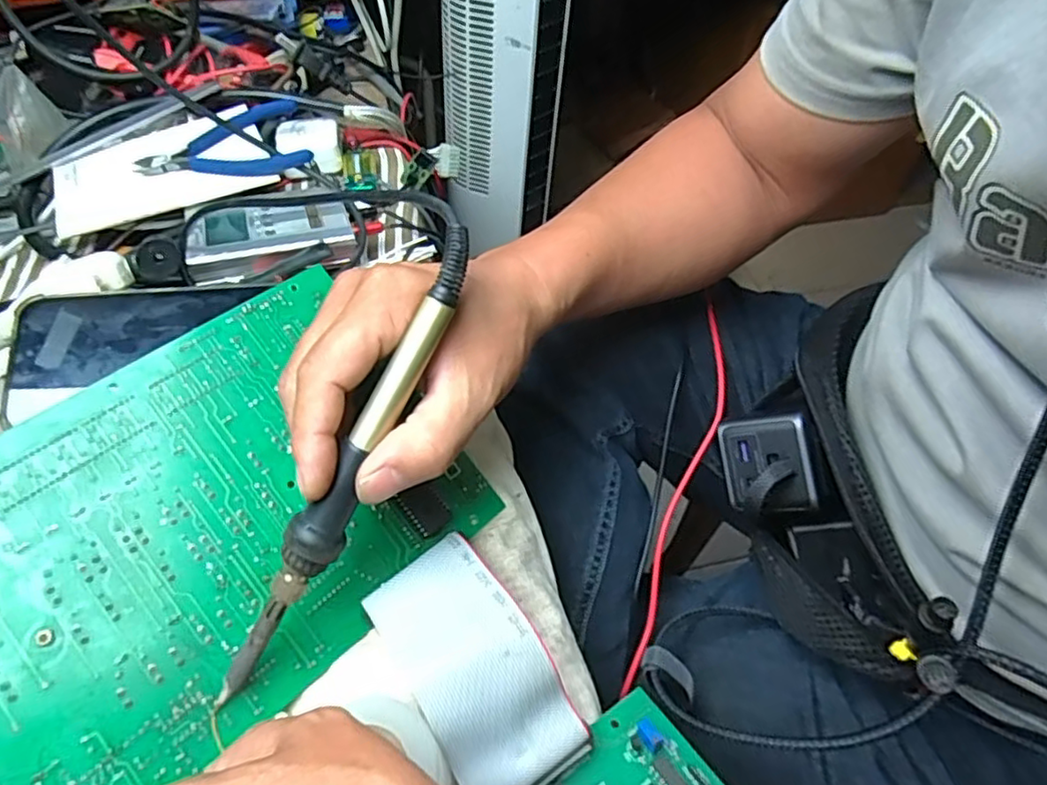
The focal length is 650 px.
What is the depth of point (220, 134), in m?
0.454
